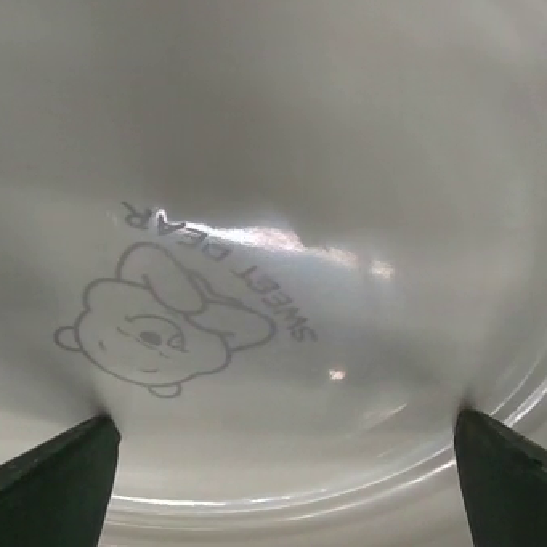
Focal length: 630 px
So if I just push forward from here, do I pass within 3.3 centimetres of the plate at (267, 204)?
no

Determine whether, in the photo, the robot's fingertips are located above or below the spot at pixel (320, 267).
below

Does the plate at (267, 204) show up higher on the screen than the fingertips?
yes

